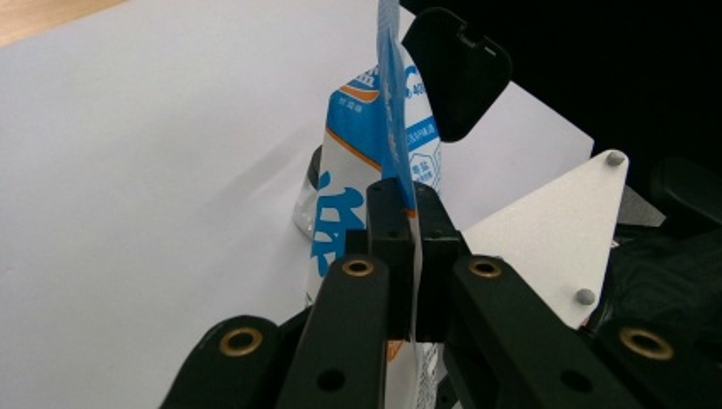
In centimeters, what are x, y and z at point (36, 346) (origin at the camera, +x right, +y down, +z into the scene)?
(-18.6, 8.1, 21.0)

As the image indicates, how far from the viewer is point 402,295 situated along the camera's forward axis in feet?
0.278

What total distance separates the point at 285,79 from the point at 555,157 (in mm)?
337

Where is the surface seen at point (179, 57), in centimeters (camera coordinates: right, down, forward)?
(-17.3, -14.1, 35.0)

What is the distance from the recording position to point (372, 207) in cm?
9.7

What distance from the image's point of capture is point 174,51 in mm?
351

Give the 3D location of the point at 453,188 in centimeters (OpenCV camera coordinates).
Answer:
(9.4, -1.7, 37.6)

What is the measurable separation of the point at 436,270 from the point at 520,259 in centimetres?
6.4

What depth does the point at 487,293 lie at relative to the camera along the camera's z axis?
0.217ft

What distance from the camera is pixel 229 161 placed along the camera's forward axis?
31.0 cm

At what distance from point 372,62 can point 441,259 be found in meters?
0.400

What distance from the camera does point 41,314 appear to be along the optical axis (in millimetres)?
218

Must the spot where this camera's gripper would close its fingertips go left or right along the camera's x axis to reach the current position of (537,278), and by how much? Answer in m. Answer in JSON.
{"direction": "right", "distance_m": 0.052}

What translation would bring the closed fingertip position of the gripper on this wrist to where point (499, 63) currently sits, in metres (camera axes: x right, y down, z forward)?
(0.076, -0.089, 0.116)

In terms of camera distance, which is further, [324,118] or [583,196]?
[324,118]

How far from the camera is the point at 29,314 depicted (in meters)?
0.216

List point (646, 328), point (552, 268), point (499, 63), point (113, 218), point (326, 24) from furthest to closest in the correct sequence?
point (326, 24), point (113, 218), point (499, 63), point (552, 268), point (646, 328)

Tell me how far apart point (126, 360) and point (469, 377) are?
22.7 centimetres

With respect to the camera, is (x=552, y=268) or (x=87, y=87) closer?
(x=552, y=268)

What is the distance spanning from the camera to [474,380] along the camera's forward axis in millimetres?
70

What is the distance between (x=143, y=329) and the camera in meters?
0.231

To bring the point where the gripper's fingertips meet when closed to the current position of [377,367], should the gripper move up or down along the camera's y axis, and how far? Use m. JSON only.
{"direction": "down", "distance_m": 0.021}

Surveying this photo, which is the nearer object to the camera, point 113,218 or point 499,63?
point 499,63

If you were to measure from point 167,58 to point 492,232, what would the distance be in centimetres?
34.4

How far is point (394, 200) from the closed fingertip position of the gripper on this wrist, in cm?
1.0

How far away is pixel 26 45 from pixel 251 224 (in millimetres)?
243

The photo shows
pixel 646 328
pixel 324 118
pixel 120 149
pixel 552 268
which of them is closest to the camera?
pixel 646 328
